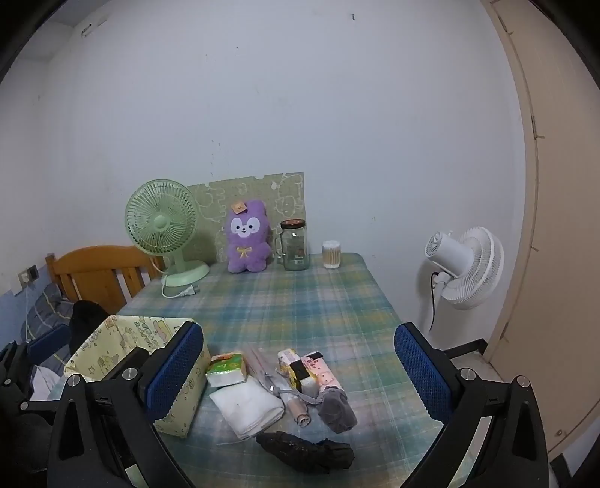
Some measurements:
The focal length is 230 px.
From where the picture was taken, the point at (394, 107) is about 0.601 m away.
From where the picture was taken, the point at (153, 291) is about 0.601 m away.
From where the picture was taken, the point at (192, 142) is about 0.637 m away.
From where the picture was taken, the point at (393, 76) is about 0.554 m away.
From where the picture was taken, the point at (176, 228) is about 0.554 m away.
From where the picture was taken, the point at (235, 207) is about 0.688 m away.
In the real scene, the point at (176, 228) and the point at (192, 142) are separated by 0.313 m, point to point.
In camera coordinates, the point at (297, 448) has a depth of 0.171 m.
